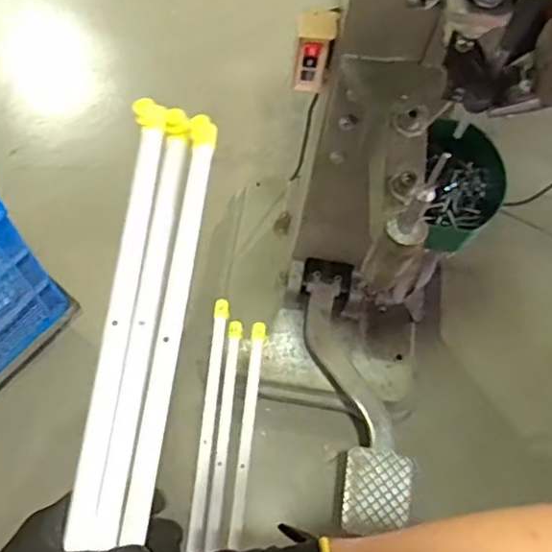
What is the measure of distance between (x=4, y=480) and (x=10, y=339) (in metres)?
0.36

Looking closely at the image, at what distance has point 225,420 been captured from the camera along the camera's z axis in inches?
35.98

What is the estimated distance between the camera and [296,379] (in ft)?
4.72

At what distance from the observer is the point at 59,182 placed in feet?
6.17

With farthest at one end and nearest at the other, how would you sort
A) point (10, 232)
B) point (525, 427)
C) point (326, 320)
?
point (525, 427) > point (326, 320) > point (10, 232)

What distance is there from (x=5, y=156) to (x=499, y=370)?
4.952 feet

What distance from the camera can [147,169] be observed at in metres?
0.53

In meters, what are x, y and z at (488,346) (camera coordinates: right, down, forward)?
(0.538, 0.175, 1.636)

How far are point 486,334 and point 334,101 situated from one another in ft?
3.36

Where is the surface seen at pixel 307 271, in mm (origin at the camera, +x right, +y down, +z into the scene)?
(67, -13, 1362)

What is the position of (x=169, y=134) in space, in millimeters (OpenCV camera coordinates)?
(-98, -130, 558)

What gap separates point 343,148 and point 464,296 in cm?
90.5

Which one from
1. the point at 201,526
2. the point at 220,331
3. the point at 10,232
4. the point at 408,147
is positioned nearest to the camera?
the point at 408,147

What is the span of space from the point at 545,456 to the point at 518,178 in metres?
0.75

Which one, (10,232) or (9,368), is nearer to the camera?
(10,232)

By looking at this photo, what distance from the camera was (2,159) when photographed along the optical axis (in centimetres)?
180.6

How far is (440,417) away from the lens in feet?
5.19

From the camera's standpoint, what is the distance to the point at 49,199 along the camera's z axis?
1892 mm

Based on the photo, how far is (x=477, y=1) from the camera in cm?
30.2

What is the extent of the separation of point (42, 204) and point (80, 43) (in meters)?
0.57

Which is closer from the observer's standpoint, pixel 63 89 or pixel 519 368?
pixel 519 368

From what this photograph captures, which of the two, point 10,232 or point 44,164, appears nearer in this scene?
point 10,232

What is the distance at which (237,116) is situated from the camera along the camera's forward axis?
1946 mm
